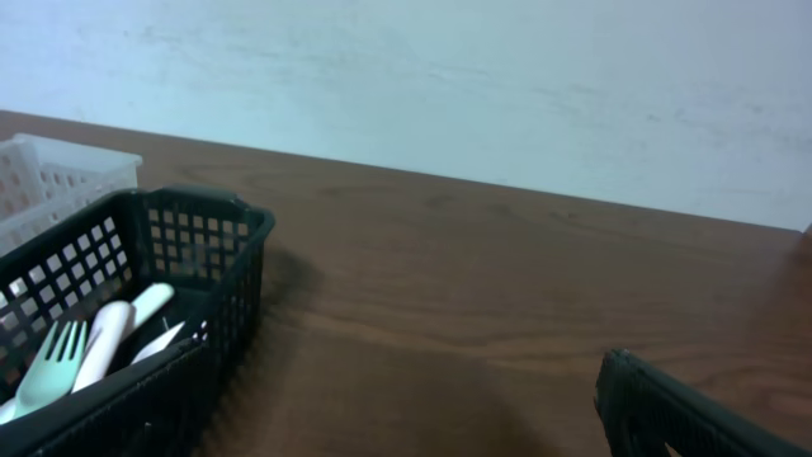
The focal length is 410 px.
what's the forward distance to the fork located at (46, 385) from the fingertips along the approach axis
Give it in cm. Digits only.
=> 11
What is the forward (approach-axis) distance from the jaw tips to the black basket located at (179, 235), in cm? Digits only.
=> 22
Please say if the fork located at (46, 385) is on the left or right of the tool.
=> left
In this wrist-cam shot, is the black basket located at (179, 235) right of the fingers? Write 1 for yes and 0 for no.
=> 0
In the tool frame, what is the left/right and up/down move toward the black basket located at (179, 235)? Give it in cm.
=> left: 18, down: 7
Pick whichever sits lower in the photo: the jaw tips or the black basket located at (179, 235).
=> the jaw tips
